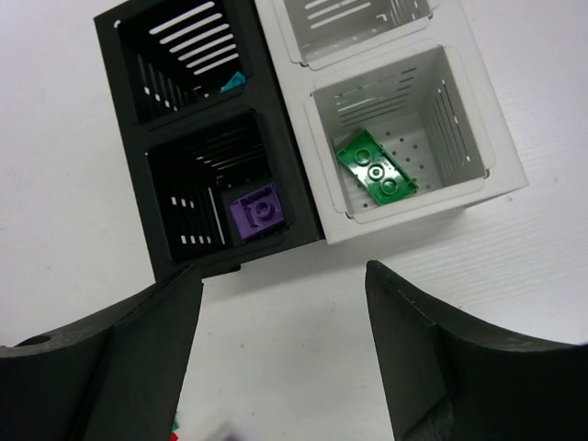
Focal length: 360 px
> I want a half-size crop that excludes the part of the black container at 197,138. Which half do I discard, left or right?
A) right
B) left
B
> If a vertical crop line were drawn between the purple brick at 257,213 and the green brick at 377,172, which side, left or right, should you keep to retain the purple brick at 257,213?
A) left
B) right
A
> When the wrist drifts right in the image from above the green brick at 377,172, is it going toward or away from the purple brick at 257,213?
A) away from
B) toward
A
